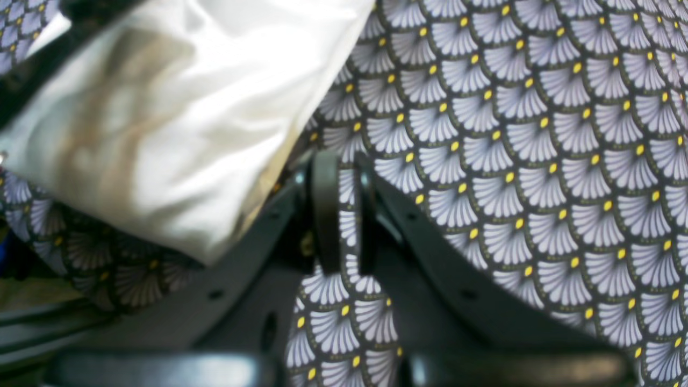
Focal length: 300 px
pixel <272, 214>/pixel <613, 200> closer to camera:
pixel <272, 214>
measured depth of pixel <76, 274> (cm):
17.4
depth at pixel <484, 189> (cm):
17.8
